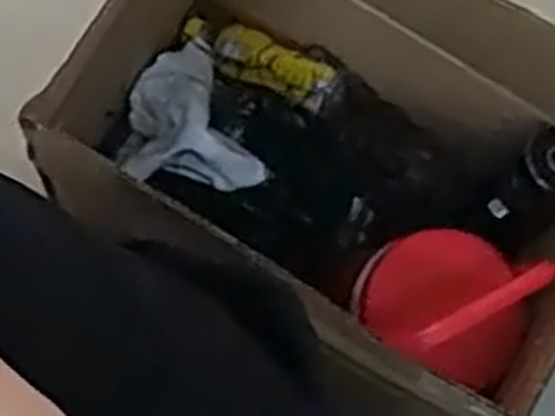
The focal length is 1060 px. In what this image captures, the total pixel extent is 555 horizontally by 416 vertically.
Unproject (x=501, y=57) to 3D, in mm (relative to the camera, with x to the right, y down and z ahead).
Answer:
(200, -134, 958)

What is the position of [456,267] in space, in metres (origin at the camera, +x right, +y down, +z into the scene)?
(0.158, 0.053, 0.946)

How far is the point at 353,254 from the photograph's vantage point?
115.0 cm

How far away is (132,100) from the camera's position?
113.2 centimetres

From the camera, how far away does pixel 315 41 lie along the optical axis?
1.13 meters

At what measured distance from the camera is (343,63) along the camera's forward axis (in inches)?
44.88

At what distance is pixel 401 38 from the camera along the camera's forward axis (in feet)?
3.40

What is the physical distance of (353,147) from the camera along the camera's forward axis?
119.2 centimetres

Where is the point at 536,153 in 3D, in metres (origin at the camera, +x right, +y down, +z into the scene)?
(0.239, -0.051, 0.990)

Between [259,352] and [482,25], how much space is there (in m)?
0.38

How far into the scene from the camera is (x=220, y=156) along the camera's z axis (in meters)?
1.08

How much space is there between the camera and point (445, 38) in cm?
98.7

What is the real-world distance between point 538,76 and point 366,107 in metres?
0.26

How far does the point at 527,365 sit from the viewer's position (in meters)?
0.82

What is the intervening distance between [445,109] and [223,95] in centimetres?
24.7
